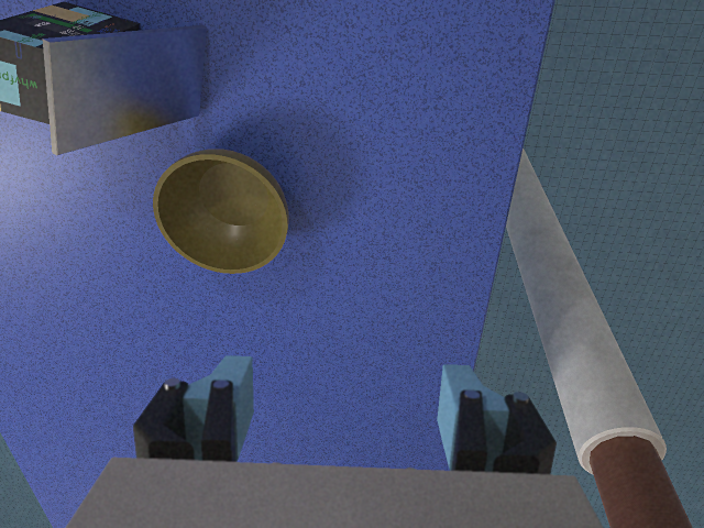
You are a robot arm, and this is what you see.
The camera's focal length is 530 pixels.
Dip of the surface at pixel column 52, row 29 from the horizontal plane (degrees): 90°
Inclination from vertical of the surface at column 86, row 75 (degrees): 24°
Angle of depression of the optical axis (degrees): 55°
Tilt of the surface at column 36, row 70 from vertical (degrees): 90°
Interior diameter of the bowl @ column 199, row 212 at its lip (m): 0.099 m
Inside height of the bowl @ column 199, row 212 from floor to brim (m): 0.039 m
